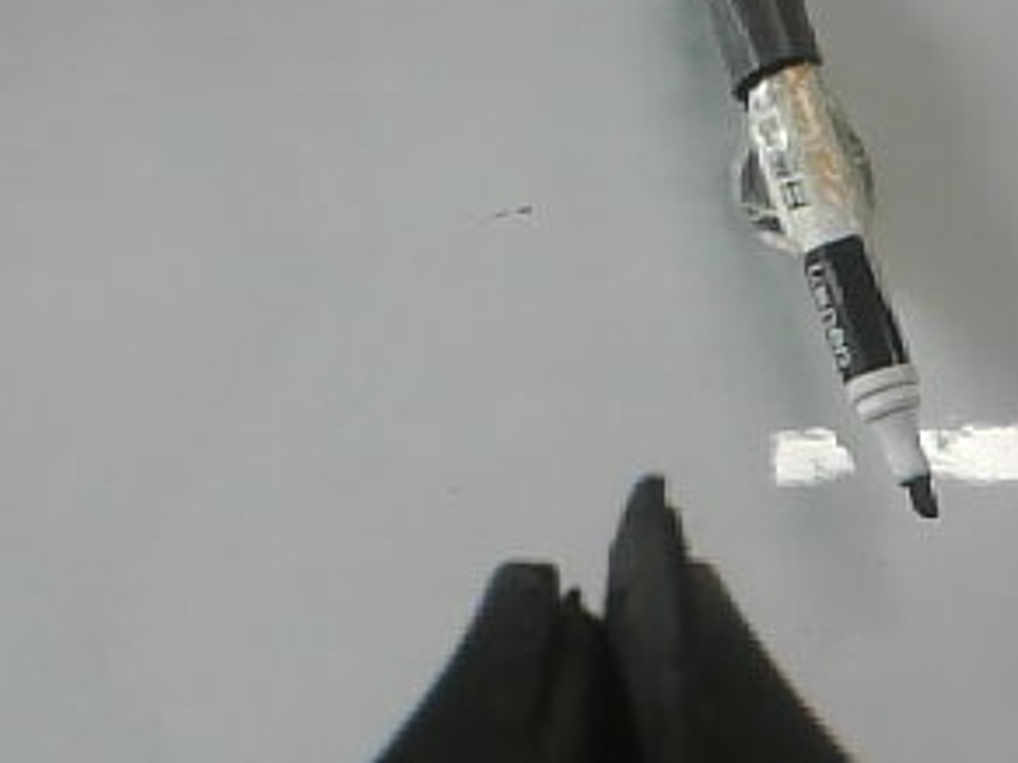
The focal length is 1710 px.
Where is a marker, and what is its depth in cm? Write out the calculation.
Pixel: (799, 134)
Edge pixels: (783, 226), (868, 195)
Size in the image = √((868 - 783)² + (226 - 195)²) = 90 px
Physical size ≈ 2.0 cm
Distance from the camera = focal length · physical size / size in the image = 1710 · 2.0 / 90 = 38.0 cm
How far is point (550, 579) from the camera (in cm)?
12.0
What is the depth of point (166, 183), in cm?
38.3
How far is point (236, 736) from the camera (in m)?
0.363
